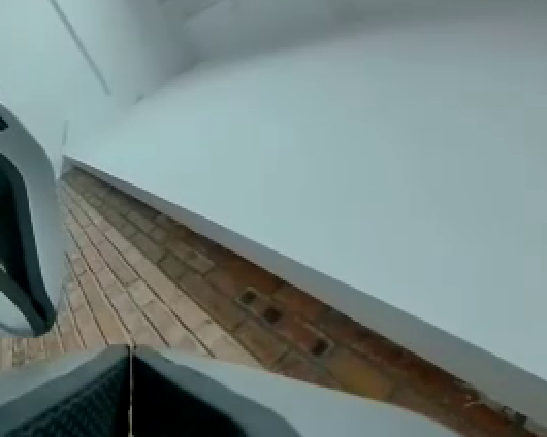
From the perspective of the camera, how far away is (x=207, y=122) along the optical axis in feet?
4.248

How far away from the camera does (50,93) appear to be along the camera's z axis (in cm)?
197.4

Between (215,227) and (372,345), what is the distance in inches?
15.84

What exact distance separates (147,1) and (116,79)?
2.817ft

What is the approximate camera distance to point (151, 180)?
1.023 meters

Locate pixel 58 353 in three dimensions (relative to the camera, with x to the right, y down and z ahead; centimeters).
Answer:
(-53.1, 38.5, 66.2)

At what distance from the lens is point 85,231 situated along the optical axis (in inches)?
46.28

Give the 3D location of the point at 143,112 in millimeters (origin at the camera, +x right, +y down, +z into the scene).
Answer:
(-887, -774, 2026)

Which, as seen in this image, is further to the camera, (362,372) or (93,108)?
(93,108)

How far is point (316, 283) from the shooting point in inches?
21.72

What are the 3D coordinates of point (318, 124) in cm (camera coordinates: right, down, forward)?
(13.6, -25.9, 90.8)

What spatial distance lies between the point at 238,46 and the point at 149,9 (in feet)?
3.160

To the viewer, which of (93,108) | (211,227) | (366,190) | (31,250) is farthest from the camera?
(93,108)

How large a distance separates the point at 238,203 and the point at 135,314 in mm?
387

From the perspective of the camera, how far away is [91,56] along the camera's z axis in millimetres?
2146

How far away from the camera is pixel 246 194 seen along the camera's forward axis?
75.7 cm

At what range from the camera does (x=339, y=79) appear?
44.46 inches

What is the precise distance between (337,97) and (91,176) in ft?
4.995

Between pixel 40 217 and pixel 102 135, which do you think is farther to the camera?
pixel 102 135

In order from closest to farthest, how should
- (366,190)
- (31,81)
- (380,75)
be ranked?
(366,190) < (380,75) < (31,81)

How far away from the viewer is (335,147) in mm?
791

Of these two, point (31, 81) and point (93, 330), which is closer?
point (93, 330)

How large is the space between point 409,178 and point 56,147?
8.513 feet
